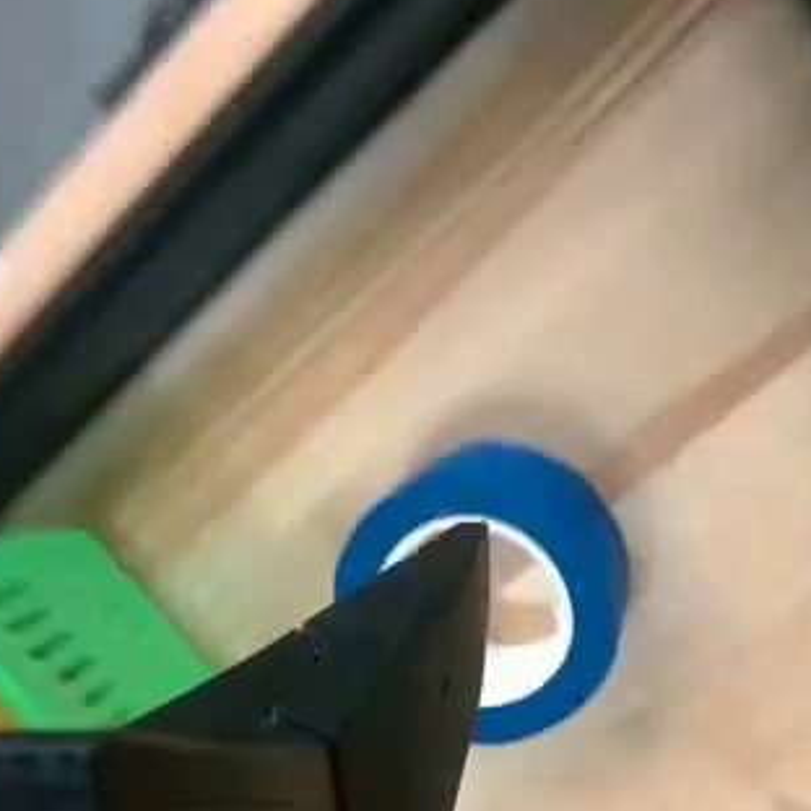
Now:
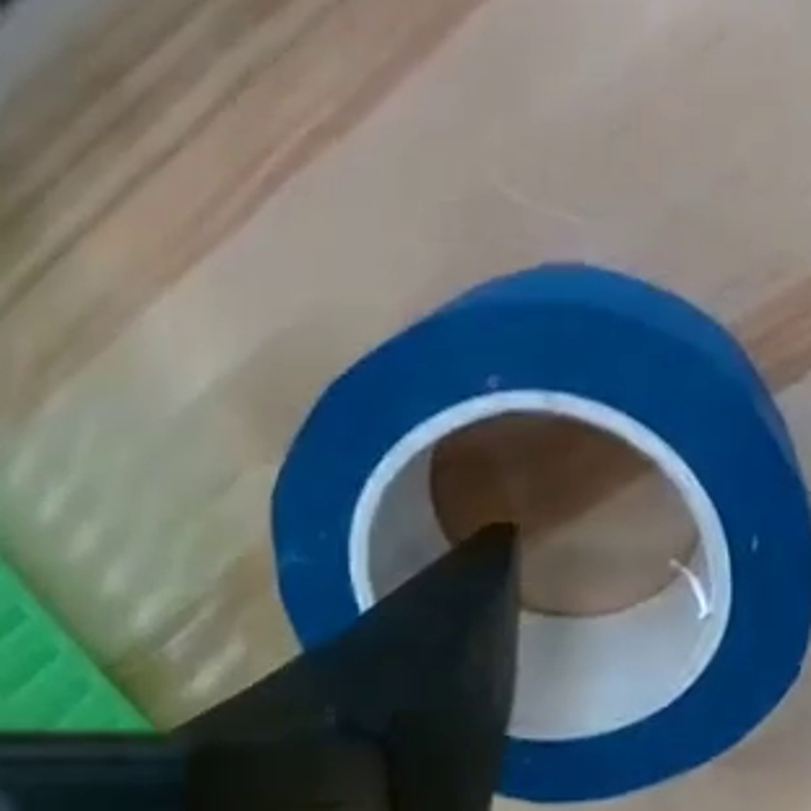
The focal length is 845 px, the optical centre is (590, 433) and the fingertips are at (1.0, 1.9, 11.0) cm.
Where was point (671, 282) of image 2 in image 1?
[549, 446]
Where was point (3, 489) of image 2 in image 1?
[177, 591]
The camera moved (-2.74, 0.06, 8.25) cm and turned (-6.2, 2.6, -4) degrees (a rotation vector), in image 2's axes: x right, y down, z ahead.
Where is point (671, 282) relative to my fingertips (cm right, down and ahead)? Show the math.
Same point in image 1: (549, 446)
Lens distortion: small
Without the rotation = (549, 446) rotated by (6.2, -2.6, 4) degrees = (513, 350)
Parallax in x = 513 - 671 = -158 px
Pixels from centre = 513 - 590 = -77 px
Depth = (focal length * move right - pixels from centre * move ahead) / parallax = (845 * (-2.74) - (-77) * 8.25) / (-158) = (-2315.3 - (-635.25)) / (-158) = -1680.05 / (-158) = 10.6 cm
Right of the camera = (x - centre x) * depth / focal length = (671 - 590) * 10.6 / 845 = 1.0 cm
Down from the camera = (y - centre y) * depth / focal length = (282 - 433) * 10.6 / 845 = -1.9 cm
From the fingertips = (right, down, depth) - fingertips = (1.0, -1.9, 10.6) - (1.0, 1.9, 11.0) = (0.0, -3.8, -0.4) cm
Would closing now pinch that exact spot? no
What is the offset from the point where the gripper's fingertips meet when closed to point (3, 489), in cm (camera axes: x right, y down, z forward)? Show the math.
Same point in image 1: (177, 591)
Lens distortion: small
Without the rotation = (177, 591) rotated by (6.2, -2.6, 4) degrees = (127, 470)
Parallax in x = 127 - 3 = 124 px
Pixels from centre = 127 - 590 = -463 px
Depth = (focal length * move right - pixels from centre * move ahead) / parallax = (845 * (-2.74) - (-463) * 8.25) / 124 = (-2315.3 - (-3819.75)) / 124 = 1504.45 / 124 = 12.1 cm
Right of the camera = (x - centre x) * depth / focal length = (3 - 590) * 12.1 / 845 = -8.4 cm
Down from the camera = (y - centre y) * depth / focal length = (489 - 433) * 12.1 / 845 = 0.8 cm
From the fingertips = (right, down, depth) - fingertips = (-8.4, 0.8, 12.1) - (1.0, 1.9, 11.0) = (-9.4, -1.1, 1.1) cm
Would closing now pinch that exact spot? no
